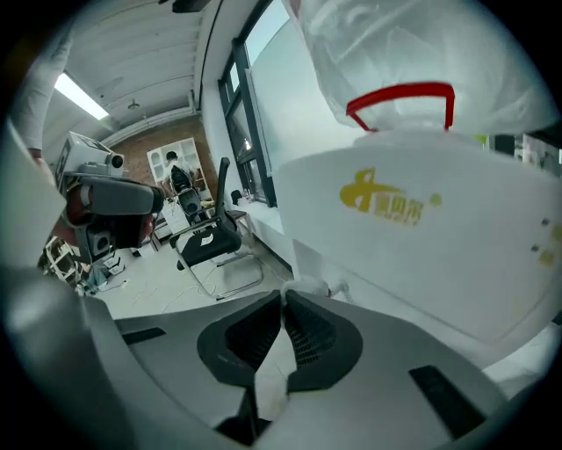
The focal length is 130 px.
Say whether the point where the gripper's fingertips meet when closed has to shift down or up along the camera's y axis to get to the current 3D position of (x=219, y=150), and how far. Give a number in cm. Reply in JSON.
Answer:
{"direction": "up", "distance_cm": 128.9}

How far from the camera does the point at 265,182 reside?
58.10 inches

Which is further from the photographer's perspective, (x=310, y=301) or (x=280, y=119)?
(x=280, y=119)

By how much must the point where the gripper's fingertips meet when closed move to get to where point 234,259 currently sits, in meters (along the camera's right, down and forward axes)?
(-0.551, 0.329, 1.324)

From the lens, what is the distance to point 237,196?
214.7 cm

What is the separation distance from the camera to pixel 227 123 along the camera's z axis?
1762 mm

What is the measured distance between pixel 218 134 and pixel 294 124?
1623 millimetres

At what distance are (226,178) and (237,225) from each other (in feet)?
4.745

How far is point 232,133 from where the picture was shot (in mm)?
1845

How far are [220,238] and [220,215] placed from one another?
26.0 cm

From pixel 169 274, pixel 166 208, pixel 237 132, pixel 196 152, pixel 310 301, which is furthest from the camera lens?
pixel 196 152

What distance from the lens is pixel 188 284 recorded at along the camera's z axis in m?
1.181

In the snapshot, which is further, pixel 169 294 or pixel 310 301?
pixel 169 294

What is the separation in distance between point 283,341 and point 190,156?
3.241 metres

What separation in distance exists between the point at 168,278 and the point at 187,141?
2.570m

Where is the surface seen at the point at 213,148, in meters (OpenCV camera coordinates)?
(-1.249, -1.408, 2.029)

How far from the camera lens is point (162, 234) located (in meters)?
2.340

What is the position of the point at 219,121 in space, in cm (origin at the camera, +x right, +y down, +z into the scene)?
(-103.2, -170.9, 171.6)

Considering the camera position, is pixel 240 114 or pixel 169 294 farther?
pixel 240 114

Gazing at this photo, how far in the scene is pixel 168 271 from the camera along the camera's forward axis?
1433 millimetres

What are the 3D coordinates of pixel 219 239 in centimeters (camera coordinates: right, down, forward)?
(-47.9, 10.2, 94.7)

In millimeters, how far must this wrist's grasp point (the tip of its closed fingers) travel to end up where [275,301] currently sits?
15

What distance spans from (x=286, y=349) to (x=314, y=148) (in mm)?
1293

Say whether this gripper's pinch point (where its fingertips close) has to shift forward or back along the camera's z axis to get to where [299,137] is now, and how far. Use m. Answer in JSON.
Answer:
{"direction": "forward", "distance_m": 0.793}

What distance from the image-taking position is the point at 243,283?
1.113 m

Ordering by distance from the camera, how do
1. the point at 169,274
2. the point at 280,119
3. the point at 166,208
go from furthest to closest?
the point at 166,208
the point at 169,274
the point at 280,119

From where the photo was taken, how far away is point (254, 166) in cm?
186.0
